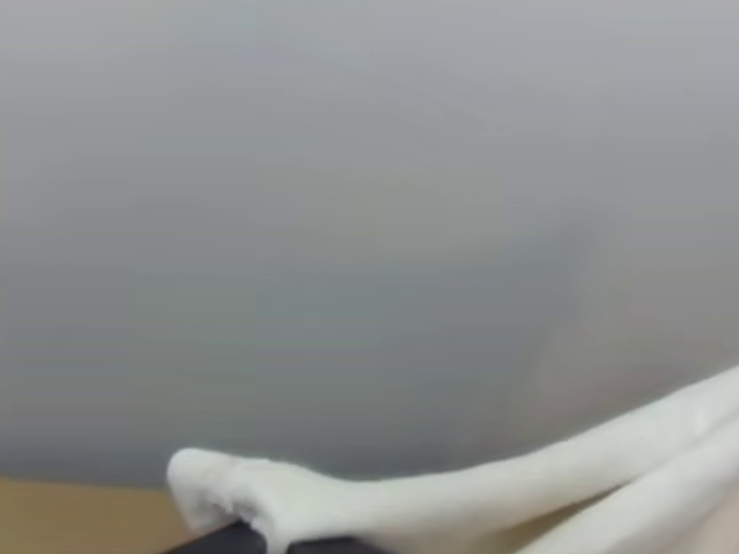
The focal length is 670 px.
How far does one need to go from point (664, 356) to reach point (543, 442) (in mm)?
219

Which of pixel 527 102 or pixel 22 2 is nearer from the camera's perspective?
pixel 22 2

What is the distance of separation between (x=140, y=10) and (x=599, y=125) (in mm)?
429

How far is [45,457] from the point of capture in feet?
1.862

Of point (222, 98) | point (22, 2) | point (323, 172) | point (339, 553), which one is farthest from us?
point (323, 172)

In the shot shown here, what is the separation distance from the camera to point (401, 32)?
19.53 inches

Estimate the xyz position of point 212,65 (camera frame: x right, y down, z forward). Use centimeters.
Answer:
(-10.7, -15.3, 45.4)

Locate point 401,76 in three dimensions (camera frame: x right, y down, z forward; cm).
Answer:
(2.8, -15.9, 51.8)

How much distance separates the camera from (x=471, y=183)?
0.600m

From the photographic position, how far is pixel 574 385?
843mm

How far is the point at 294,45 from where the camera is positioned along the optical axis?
47.0cm

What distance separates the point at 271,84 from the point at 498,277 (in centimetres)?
31.7

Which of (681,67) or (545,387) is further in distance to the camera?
(545,387)

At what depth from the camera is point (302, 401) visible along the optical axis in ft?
2.176

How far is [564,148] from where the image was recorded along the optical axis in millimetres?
620

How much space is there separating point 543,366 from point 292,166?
0.427 metres

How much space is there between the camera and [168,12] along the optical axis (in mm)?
420
